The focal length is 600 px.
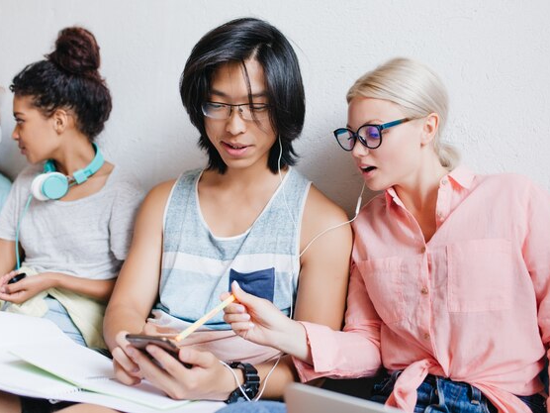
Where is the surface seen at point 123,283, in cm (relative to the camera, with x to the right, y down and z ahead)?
(-37, 19, 147)

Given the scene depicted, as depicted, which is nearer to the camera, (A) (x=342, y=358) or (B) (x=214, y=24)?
(A) (x=342, y=358)

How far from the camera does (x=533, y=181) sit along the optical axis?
131 cm

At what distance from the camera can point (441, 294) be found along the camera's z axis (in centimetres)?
118

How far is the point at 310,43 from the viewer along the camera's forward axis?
5.28 ft

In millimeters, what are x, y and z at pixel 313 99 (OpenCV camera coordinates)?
(101, -284, 1604)

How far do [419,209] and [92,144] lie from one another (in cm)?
108

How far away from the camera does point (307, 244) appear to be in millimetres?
1385

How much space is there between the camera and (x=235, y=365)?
1.22 metres

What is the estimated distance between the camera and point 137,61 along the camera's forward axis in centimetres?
192

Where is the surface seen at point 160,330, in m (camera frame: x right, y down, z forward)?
(-0.25, 0.28, 1.34)

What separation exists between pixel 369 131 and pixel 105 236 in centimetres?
87

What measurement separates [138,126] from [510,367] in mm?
1307

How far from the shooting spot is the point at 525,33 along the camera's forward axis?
1.35m

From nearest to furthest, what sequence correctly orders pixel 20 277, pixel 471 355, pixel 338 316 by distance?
1. pixel 471 355
2. pixel 338 316
3. pixel 20 277

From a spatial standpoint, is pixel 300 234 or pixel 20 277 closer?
pixel 300 234

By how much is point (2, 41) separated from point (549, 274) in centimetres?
199

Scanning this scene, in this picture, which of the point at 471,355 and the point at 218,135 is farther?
the point at 218,135

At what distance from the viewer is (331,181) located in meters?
1.61

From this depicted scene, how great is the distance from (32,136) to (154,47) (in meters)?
0.46

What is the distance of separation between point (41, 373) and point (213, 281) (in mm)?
424

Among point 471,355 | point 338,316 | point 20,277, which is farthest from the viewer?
point 20,277

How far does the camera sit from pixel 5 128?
2200mm
